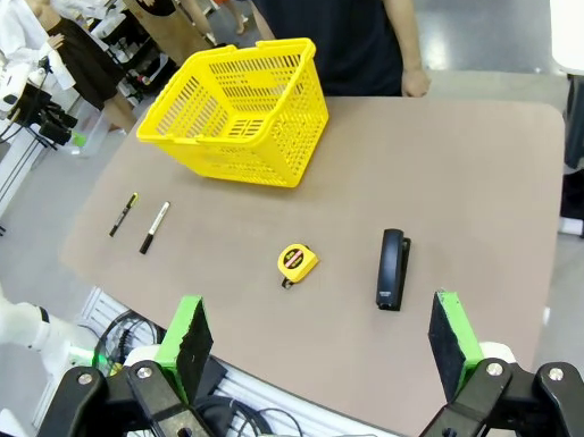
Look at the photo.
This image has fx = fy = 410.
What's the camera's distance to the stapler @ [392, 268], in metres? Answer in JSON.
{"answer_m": 0.575}
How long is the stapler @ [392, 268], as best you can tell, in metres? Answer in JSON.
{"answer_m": 0.120}
